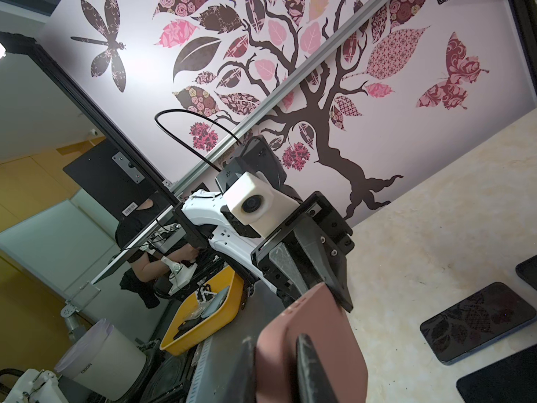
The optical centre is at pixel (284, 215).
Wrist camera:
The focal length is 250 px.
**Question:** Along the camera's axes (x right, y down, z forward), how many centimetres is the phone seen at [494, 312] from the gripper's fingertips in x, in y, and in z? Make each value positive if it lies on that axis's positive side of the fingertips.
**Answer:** (32.8, 9.6, 27.7)

